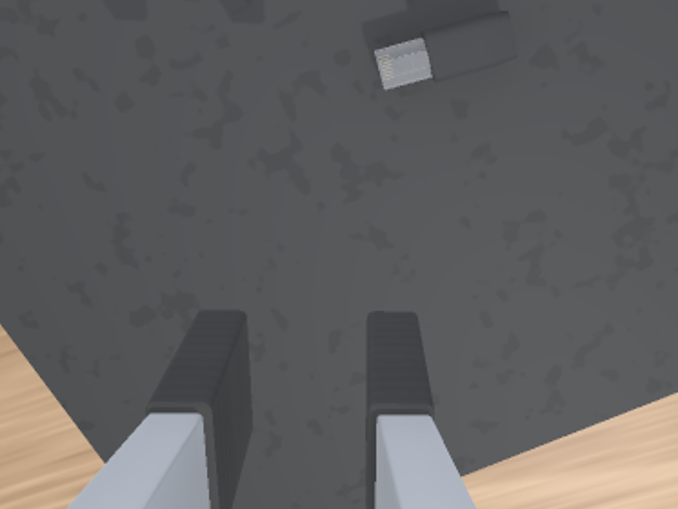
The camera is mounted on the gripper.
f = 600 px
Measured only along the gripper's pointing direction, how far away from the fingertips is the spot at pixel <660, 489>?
That'd be 9.0 cm.
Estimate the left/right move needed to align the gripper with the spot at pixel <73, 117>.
I'd say 8.4 cm left.
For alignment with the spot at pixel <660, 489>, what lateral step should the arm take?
For the spot at pixel <660, 489>: 12.6 cm right.
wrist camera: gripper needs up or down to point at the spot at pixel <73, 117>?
The gripper should go up.
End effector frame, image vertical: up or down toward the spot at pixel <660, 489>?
Direction: down.
